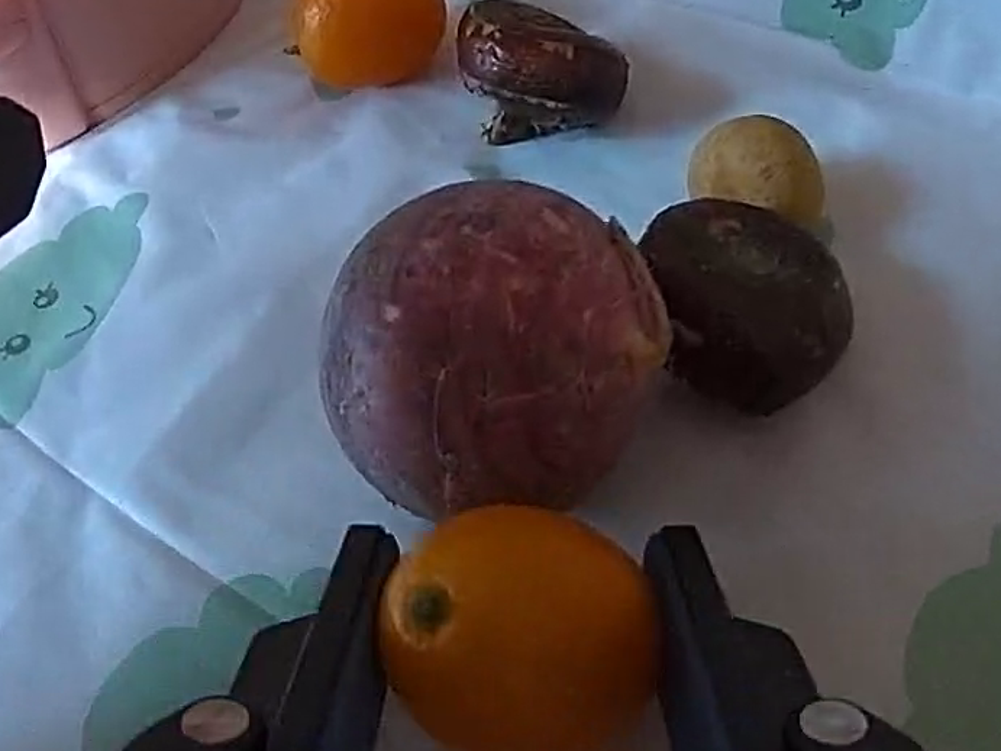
If a laser pointer held at the small orange @ [517, 637] put its dot on the dark round fruit @ [746, 305], in which direction across the image was it shining, left or right?
right
To approach the wrinkled brown fruit @ [539, 71] from the side facing the small yellow fruit @ [755, 174], do I come in from the right or left, in the camera view?
right
Bucketing x into two bins where bin 0 is the left half, which does the small yellow fruit @ [755, 174] fall in, column 0 or column 1?
column 1
In the camera view, does sliding the wrinkled brown fruit @ [539, 71] toward the dark round fruit @ [746, 305] mean moving it left or right?
right
Sweeping upward from the bottom border of the picture, would the wrinkled brown fruit @ [539, 71] be reached after the dark round fruit @ [746, 305]?
yes
